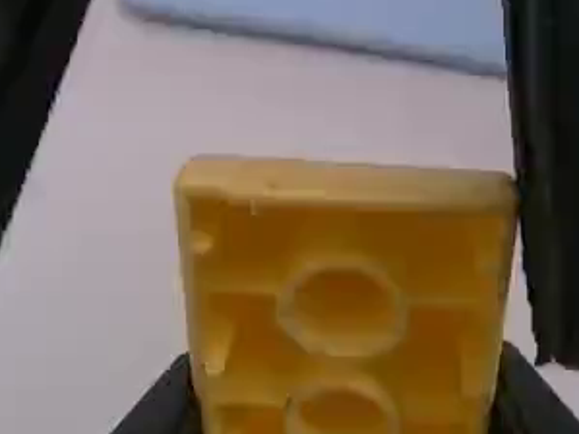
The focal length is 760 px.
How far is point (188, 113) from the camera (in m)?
0.467
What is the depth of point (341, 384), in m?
0.076
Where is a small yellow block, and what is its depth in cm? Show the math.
Location: (345, 285)
Edge pixels: (191, 342), (499, 359)
Span in the image = √((499 - 191)² + (359 - 342)²) = 308 px
Real span ≈ 3.1 cm
Distance = focal length · real span / span in the image = 760 · 3.1 / 308 = 7.6 cm
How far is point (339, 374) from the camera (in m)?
0.077
